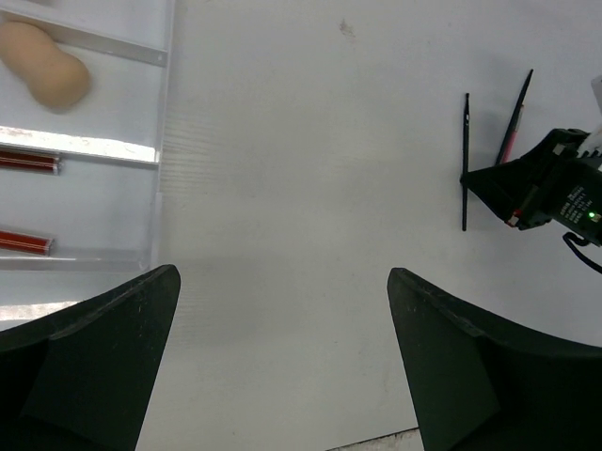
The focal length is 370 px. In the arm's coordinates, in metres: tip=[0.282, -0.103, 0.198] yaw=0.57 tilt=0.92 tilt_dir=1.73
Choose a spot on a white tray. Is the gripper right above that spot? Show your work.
White tray: pixel (99, 207)
Going straight down, the gripper lands at: (193, 238)
Offset right in the picture ≈ -0.070 m
Offset up in the picture ≈ 0.026 m
Picture right, in the arm's axes = (cos(yaw), sin(yaw)) = (cos(0.57), sin(0.57)) = (0.842, 0.540)
Picture up, in the arm's axes = (-sin(yaw), cos(yaw)) = (-0.540, 0.842)
Move = offset right × picture right + offset up × picture up = -0.070 × (0.842, 0.540) + 0.026 × (-0.540, 0.842) = (-0.073, -0.016) m
New position = tip + move = (0.282, -0.103) + (-0.073, -0.016) = (0.209, -0.119) m
Distance to move = √((-0.073)² + (-0.016)²) = 0.075 m
Lined up (within 0.02 m)? 0.075 ≥ 0.02, so no
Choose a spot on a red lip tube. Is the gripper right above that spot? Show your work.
Red lip tube: pixel (42, 248)
Going straight down, the gripper lands at: (193, 238)
Offset right in the picture ≈ -0.106 m
Offset up in the picture ≈ -0.002 m
Picture right, in the arm's axes = (cos(yaw), sin(yaw)) = (cos(0.57), sin(0.57)) = (0.842, 0.540)
Picture up, in the arm's axes = (-sin(yaw), cos(yaw)) = (-0.540, 0.842)
Move = offset right × picture right + offset up × picture up = -0.106 × (0.842, 0.540) + (-0.002) × (-0.540, 0.842) = (-0.088, -0.059) m
New position = tip + move = (0.282, -0.103) + (-0.088, -0.059) = (0.194, -0.162) m
Distance to move = √((-0.088)² + (-0.059)²) = 0.106 m
Lined up (within 0.02 m)? 0.106 ≥ 0.02, so no
